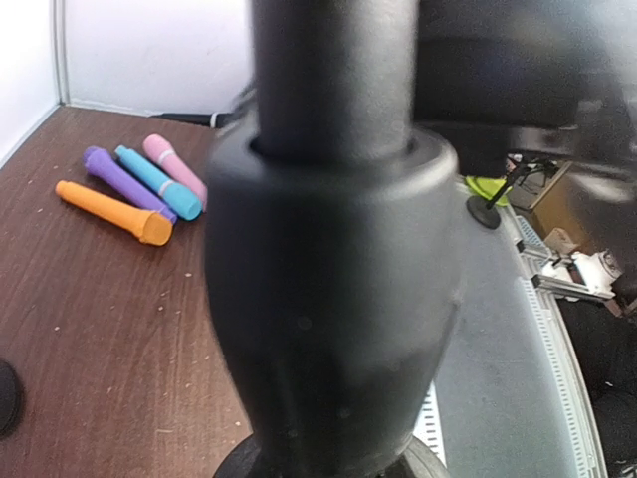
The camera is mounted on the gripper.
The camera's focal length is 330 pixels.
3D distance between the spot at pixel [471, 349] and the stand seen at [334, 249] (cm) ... 58.3
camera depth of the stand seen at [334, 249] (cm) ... 4.1
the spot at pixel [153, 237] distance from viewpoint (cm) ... 44.4
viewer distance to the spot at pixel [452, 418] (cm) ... 43.9
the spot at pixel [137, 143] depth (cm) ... 58.5
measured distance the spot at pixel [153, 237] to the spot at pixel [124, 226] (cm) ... 5.3
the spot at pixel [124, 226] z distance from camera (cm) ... 43.9
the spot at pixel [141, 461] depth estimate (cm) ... 28.3
